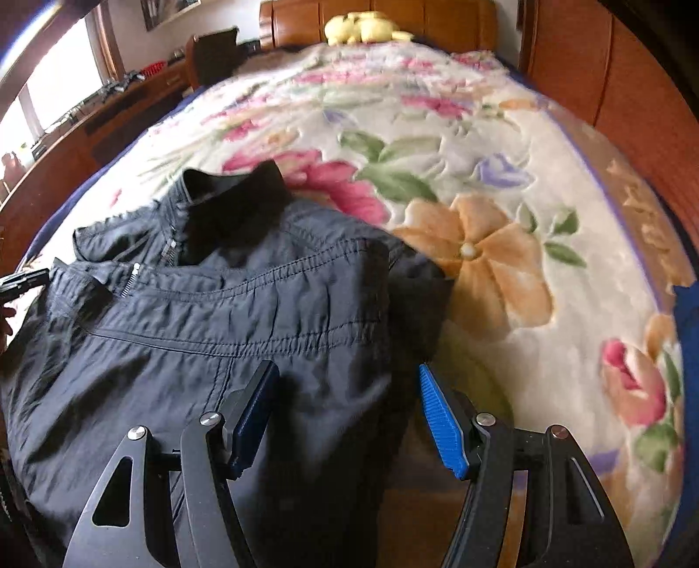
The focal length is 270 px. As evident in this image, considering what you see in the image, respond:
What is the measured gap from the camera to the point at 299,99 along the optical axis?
0.479 metres

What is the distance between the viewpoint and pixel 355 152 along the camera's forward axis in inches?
12.17

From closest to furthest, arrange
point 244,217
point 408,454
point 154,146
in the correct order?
point 408,454
point 244,217
point 154,146

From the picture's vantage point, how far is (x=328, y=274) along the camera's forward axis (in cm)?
14.1

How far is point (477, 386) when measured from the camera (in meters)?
0.146

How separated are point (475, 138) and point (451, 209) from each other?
0.199m

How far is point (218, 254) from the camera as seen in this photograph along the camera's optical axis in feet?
0.681

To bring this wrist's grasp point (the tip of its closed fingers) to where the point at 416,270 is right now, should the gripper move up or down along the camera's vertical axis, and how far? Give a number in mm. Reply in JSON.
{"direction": "up", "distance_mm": 54}

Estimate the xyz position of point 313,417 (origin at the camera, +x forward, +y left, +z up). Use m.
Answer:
(0.111, 0.015, -0.054)

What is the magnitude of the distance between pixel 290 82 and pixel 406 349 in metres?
0.879

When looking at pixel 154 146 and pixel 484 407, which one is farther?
pixel 154 146

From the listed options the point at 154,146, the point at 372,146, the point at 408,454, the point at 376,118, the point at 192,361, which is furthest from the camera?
the point at 154,146

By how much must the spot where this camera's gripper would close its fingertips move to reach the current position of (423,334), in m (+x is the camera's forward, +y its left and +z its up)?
(0.023, -0.043, 0.014)

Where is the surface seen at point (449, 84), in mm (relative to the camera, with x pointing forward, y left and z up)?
(494, -262, 542)

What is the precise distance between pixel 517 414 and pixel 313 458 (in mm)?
124

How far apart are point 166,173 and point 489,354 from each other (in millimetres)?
527

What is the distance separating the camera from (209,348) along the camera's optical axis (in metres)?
0.151

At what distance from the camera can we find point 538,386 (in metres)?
0.137

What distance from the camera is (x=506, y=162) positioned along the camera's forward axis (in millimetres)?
285

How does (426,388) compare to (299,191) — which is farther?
(299,191)

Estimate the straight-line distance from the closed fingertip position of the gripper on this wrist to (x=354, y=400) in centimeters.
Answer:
1.9

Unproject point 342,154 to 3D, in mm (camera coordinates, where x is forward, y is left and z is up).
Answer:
(309, 6, 181)

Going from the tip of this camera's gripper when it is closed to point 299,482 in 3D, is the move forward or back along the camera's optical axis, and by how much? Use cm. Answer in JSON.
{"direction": "back", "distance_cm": 3.5}

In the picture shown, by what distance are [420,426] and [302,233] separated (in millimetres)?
157

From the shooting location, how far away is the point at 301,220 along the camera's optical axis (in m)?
0.209

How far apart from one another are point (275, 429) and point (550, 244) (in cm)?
27.0

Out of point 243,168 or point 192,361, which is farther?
point 243,168
